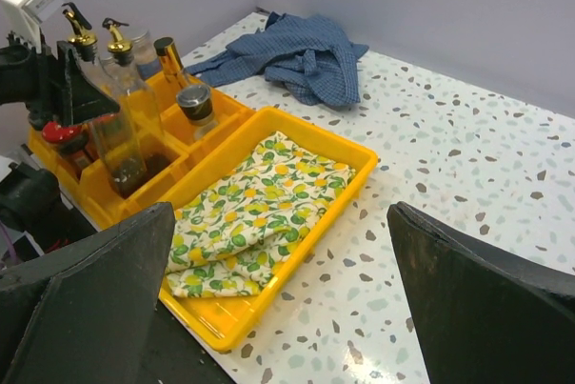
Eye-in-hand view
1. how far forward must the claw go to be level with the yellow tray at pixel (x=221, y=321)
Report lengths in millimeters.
77 mm in the pointing direction.
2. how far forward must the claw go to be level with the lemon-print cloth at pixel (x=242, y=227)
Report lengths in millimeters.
193 mm in the pointing direction.
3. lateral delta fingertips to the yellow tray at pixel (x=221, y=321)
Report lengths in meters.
0.083 m to the left or so.
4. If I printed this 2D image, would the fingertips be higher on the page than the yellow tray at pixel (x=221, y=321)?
Yes.
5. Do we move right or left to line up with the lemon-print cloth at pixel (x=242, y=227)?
Should be left.
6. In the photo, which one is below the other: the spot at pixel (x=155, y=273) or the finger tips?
In the photo, the spot at pixel (x=155, y=273) is below the finger tips.
